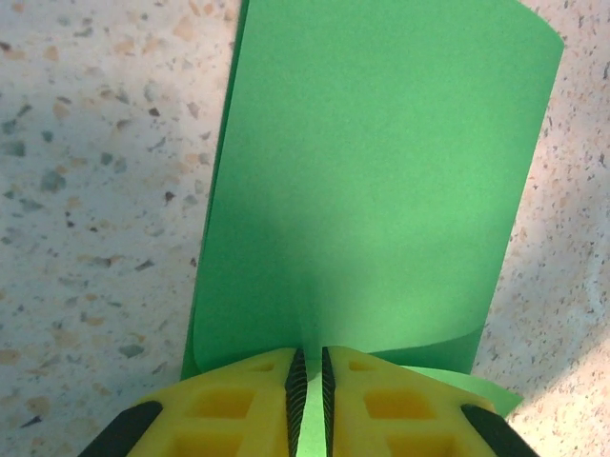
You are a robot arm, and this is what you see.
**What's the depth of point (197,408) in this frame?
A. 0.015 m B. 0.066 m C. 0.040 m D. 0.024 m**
B

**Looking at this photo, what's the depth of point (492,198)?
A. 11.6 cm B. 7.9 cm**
A

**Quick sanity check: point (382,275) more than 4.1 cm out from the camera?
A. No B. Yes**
B

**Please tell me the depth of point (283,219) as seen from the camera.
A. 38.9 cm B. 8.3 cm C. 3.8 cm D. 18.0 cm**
B

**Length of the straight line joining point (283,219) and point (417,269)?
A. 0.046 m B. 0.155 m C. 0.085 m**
A

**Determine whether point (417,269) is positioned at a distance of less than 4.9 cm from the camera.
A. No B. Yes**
A

